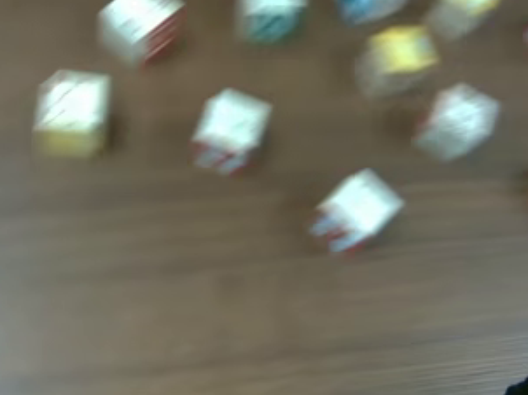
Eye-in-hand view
How much distance separates the camera from the yellow cube at pixel [74, 97]? Answer: 30.6 cm
Hey, how wide's the yellow cube at pixel [74, 97]? Answer: 3.6 cm
